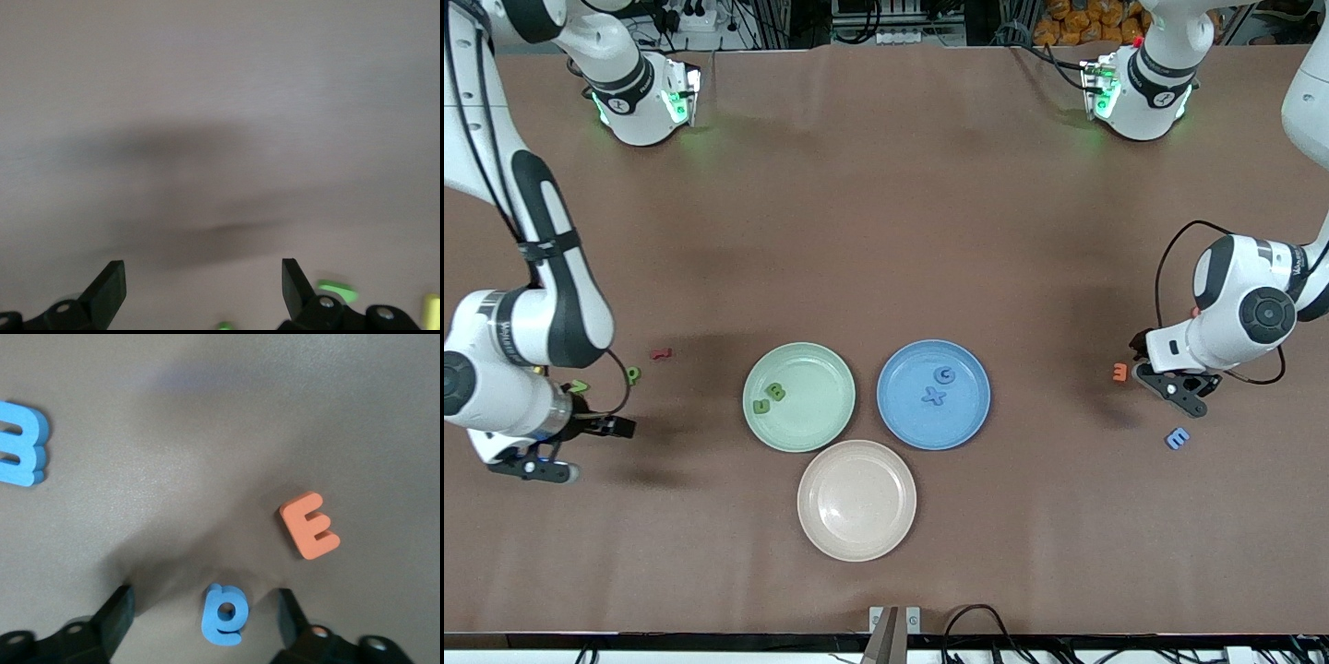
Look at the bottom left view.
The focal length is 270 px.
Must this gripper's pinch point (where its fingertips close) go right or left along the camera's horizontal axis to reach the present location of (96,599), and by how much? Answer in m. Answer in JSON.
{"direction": "left", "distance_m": 0.060}

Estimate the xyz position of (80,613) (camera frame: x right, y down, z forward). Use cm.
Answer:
(-8.0, 6.3, 14.9)

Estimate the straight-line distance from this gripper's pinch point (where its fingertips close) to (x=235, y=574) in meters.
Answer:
0.03

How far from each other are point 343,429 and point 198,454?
72 millimetres

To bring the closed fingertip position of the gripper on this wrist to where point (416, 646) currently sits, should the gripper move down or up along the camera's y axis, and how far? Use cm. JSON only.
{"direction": "down", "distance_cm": 2.3}

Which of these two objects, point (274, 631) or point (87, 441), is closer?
point (87, 441)

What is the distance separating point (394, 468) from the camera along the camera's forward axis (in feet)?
0.44

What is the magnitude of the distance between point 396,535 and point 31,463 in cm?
18.8

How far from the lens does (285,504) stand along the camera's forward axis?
0.441ft

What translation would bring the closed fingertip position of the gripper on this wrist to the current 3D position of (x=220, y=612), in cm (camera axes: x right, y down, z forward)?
(0.9, 0.0, -1.6)

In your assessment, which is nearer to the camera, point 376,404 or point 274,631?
point 376,404

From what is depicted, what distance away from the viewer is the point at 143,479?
134 millimetres

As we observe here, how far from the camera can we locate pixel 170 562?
0.471 ft

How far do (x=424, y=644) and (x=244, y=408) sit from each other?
0.17 metres

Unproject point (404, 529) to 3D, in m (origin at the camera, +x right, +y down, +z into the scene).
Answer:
(0.098, 0.014, 0.142)

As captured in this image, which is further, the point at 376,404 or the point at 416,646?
the point at 416,646

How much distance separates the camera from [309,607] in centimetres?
15.1

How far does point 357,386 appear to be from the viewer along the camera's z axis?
12.6 cm

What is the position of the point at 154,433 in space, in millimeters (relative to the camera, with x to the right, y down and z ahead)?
(-33, -33, 129)

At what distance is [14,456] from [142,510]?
2.67 inches

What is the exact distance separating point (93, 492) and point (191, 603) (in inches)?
3.12

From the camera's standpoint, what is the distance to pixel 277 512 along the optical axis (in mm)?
139

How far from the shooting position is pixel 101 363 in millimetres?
122

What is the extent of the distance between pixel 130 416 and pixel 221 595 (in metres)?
0.10

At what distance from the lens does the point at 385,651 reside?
9.4 centimetres
